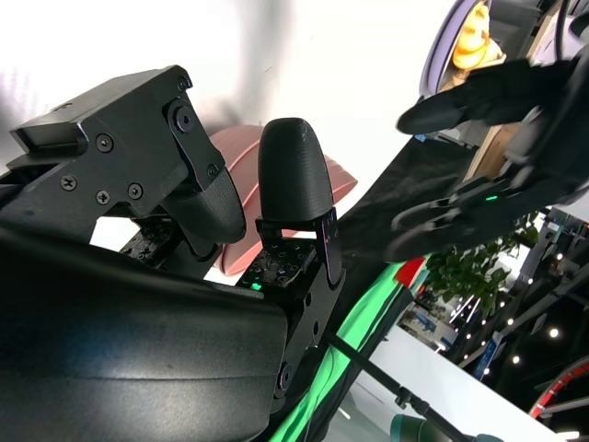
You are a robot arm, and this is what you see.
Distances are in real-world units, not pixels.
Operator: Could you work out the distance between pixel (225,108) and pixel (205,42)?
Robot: approx. 2.2 in
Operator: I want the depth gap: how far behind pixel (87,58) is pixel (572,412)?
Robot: approx. 162.3 in
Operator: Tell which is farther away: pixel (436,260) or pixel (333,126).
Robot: pixel (436,260)
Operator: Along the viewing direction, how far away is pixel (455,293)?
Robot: approx. 138.6 in
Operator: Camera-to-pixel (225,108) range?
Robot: approx. 11.6 in
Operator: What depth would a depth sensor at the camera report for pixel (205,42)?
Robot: approx. 9.7 in
